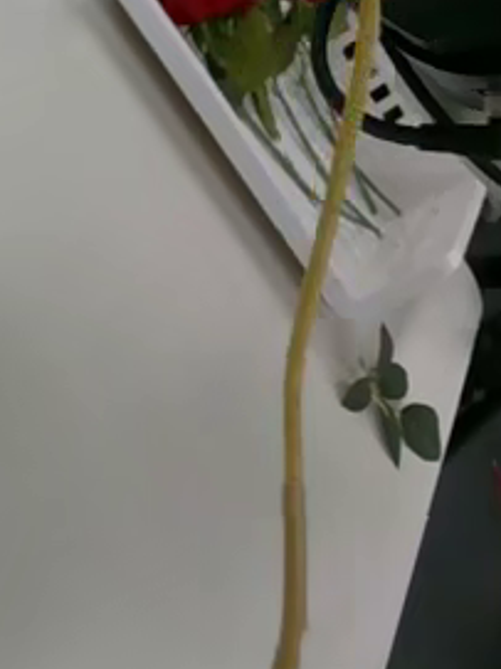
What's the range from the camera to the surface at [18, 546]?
~0.467 m

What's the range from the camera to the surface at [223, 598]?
~0.565 m

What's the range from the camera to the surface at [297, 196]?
~0.855 m

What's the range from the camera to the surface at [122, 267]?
~0.629 m

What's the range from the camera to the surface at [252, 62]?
~0.845 m

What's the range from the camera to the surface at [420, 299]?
~1.011 m

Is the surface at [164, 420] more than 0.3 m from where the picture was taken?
yes

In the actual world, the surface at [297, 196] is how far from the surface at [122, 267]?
~0.270 m

